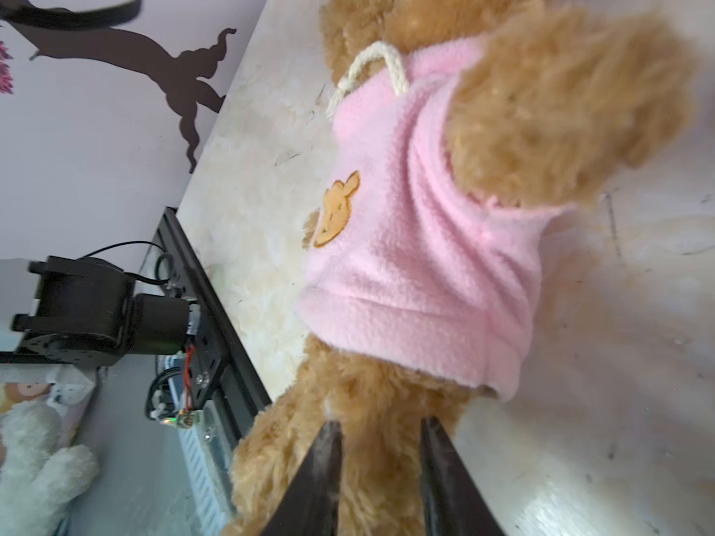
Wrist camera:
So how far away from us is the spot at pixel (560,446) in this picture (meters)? 0.14 m
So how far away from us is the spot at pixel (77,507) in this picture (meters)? 0.56 m
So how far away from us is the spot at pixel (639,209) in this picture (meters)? 0.13 m
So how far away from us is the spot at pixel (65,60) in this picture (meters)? 0.48 m
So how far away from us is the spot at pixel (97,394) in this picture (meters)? 0.64 m
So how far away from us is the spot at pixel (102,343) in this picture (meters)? 0.32 m
